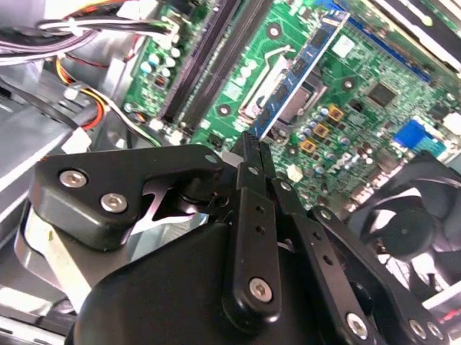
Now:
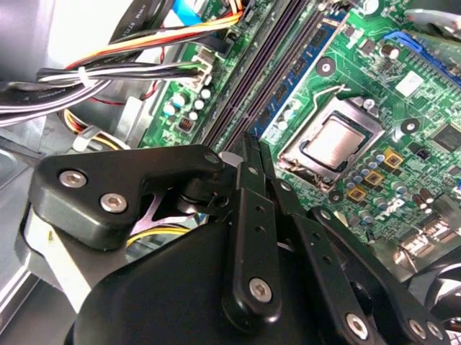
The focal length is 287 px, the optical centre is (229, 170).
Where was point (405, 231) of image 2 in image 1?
[355, 184]
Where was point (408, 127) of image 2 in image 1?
[346, 85]
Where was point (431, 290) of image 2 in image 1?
[367, 222]
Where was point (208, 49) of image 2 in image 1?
[176, 14]
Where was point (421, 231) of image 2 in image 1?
[368, 183]
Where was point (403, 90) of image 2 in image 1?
[338, 52]
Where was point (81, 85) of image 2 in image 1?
[72, 34]
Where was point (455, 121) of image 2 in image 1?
[384, 80]
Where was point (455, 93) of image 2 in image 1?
[381, 55]
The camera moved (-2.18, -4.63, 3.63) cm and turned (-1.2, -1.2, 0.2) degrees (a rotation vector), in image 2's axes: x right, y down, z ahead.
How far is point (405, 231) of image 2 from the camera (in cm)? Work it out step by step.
In image 1: (355, 184)
Lens distortion: small
Without the rotation = (355, 184) rotated by (1.2, 1.2, -0.2) degrees = (362, 178)
Parallax in y = 178 - 231 = -53 px
Pixels from centre = 178 - 170 = 8 px
Depth = (focal length * move down - pixels from centre * move ahead) / parallax = (287 * (-4.63) - 8 * 3.63) / (-53) = (-1328.81 - 29.04) / (-53) = -1357.85 / (-53) = 25.6 cm
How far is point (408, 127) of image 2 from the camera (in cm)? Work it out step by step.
In image 1: (346, 85)
Lens distortion: small
Without the rotation = (346, 85) rotated by (1.2, 1.2, -0.2) degrees = (354, 77)
Parallax in x = 354 - 408 = -54 px
Pixels from centre = 354 - 229 = 125 px
Depth = (focal length * move right - pixels from centre * move ahead) / parallax = (287 * (-2.18) - 125 * 3.63) / (-54) = (-625.66 - 453.75) / (-54) = -1079.41 / (-54) = 20.0 cm
